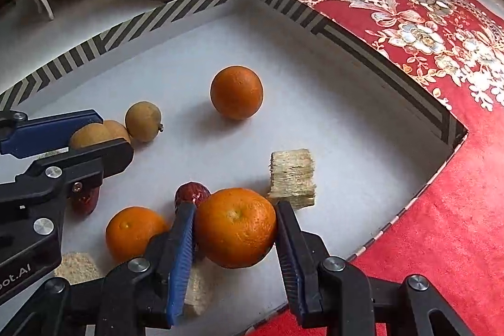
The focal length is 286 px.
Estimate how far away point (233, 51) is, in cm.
22.2
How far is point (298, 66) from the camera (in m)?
0.20
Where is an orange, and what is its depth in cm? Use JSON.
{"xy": [235, 228], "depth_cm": 10.3}
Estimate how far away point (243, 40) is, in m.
0.23
